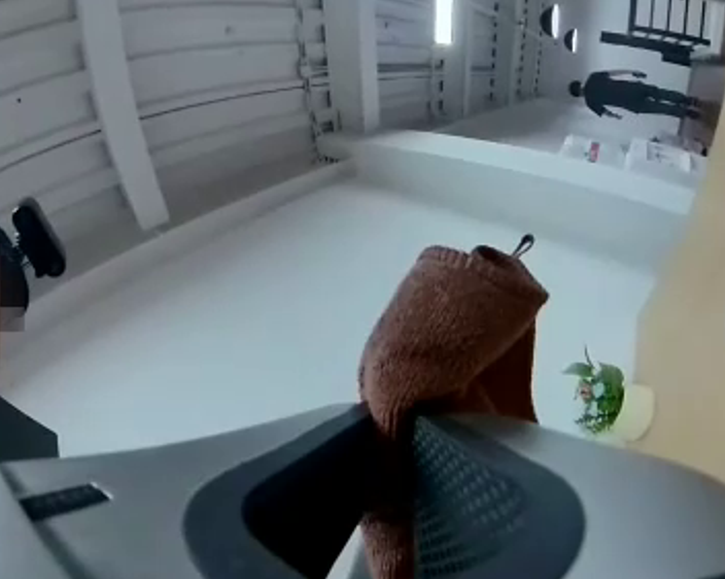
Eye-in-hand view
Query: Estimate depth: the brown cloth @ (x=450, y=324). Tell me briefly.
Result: Somewhere near 0.3 feet.
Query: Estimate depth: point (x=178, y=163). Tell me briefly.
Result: Somewhere near 5.3 feet.
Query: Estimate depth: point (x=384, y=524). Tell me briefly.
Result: Somewhere near 0.4 feet.
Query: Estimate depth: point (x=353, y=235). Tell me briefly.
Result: Somewhere near 4.9 feet.
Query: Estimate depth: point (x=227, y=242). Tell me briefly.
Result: Somewhere near 5.0 feet.
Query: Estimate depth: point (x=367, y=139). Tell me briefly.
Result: Somewhere near 6.6 feet.
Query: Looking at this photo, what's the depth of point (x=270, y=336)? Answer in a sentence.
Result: It's about 3.4 feet away.
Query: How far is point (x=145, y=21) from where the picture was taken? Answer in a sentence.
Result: The depth is 3.6 feet.
